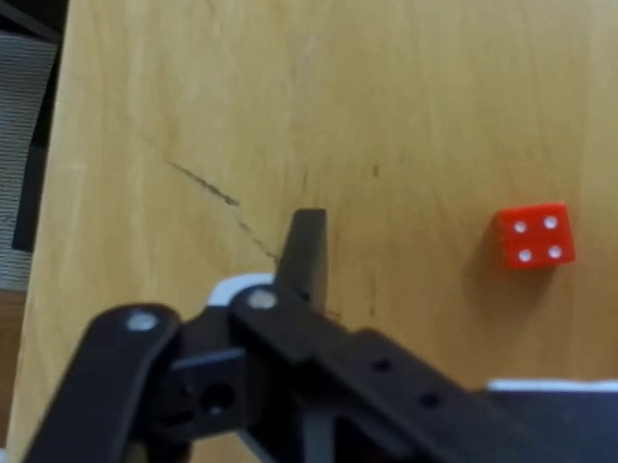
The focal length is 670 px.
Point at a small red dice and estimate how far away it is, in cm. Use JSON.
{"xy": [534, 234], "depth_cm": 16.2}
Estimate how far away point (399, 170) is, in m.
0.179
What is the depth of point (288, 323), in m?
0.109
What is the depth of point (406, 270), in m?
0.177
